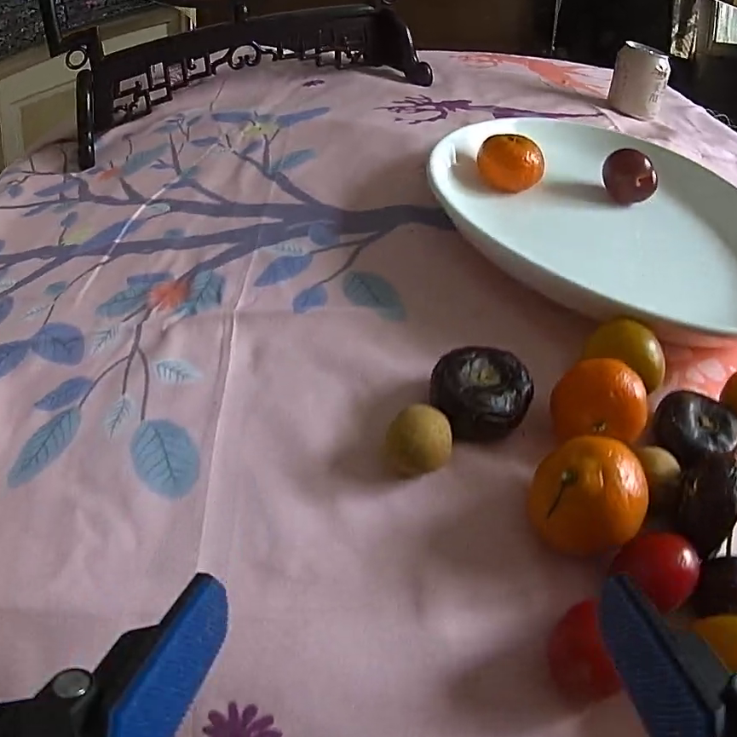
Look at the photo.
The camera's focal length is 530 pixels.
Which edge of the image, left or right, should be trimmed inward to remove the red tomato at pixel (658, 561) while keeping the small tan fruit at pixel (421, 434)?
Right
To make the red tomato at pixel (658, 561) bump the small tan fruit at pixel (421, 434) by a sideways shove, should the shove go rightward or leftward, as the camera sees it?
Leftward
